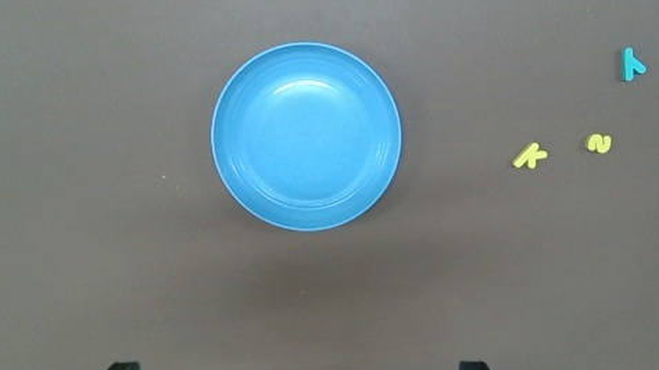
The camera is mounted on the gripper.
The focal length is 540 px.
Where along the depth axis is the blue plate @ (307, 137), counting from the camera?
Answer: I'd estimate 57.6 cm.
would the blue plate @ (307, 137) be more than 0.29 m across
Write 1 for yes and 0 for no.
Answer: 0
